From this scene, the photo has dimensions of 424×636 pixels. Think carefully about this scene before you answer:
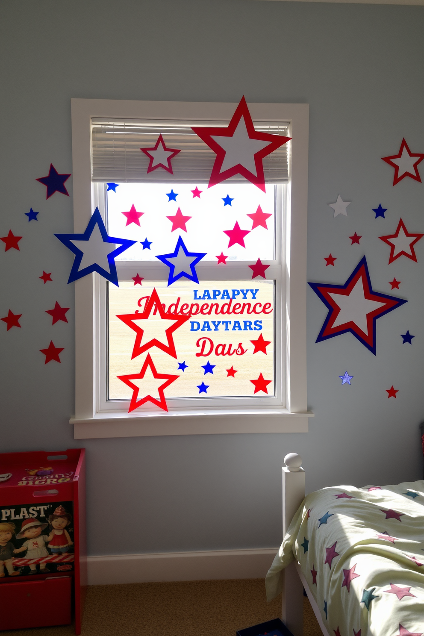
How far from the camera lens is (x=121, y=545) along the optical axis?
7.02 ft

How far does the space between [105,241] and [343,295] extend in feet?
3.84

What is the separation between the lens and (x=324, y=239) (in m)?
2.18

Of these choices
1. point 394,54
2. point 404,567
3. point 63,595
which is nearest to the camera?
point 404,567

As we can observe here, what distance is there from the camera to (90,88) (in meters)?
2.04

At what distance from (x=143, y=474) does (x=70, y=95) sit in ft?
5.86

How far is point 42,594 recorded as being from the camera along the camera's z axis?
5.90 ft

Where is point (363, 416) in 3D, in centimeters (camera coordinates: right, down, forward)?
(75, 49, 223)

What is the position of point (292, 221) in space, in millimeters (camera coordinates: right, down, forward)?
(382, -460, 2145)

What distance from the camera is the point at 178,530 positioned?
2.16 m

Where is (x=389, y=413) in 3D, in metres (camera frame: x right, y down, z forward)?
(0.88, 0.47, 2.24)

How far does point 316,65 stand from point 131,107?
890mm

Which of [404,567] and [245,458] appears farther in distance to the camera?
[245,458]

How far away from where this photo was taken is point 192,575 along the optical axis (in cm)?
215

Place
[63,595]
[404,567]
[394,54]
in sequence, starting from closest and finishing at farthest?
[404,567] < [63,595] < [394,54]

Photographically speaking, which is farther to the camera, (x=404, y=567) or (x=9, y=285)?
(x=9, y=285)

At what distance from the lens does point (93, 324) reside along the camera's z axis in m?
2.11

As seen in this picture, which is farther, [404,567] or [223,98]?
[223,98]

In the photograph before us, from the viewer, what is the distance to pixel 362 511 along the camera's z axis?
150 cm

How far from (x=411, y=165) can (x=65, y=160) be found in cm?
164

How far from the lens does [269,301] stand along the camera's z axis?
2258 millimetres

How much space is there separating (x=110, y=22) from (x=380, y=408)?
2212 millimetres

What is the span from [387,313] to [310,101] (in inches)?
42.7
